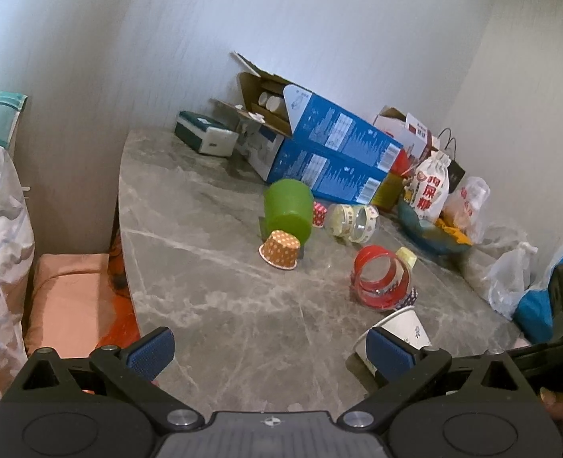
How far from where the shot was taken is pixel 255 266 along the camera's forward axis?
0.330 metres

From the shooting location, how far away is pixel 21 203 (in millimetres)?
456

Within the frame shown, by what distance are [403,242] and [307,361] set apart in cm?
52.9

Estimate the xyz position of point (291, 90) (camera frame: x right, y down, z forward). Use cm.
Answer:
(2.0, -25.5, 50.5)

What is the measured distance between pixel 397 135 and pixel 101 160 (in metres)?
0.868

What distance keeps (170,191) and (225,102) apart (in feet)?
1.278

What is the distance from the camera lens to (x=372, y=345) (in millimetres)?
128

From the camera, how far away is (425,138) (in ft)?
3.107

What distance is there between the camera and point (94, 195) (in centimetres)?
66.4

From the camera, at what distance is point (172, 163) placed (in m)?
0.497

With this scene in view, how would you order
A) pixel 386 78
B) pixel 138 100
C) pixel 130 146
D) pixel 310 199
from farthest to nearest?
pixel 386 78
pixel 138 100
pixel 130 146
pixel 310 199

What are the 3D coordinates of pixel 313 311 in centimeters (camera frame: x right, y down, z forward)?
(3.4, 8.5, 30.1)

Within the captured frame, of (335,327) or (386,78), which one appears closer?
(335,327)

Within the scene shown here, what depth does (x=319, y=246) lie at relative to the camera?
444 mm

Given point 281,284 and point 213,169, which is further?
point 213,169

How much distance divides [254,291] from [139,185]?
232mm

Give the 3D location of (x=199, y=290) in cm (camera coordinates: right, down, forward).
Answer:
(-7.4, 5.5, 25.8)

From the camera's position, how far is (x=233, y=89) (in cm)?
69.9

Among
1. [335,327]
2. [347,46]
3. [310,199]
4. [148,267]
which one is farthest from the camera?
[347,46]

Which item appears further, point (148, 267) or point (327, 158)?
point (327, 158)

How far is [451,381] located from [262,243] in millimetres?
315

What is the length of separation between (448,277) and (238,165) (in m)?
0.542

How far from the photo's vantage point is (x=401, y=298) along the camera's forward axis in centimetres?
34.7
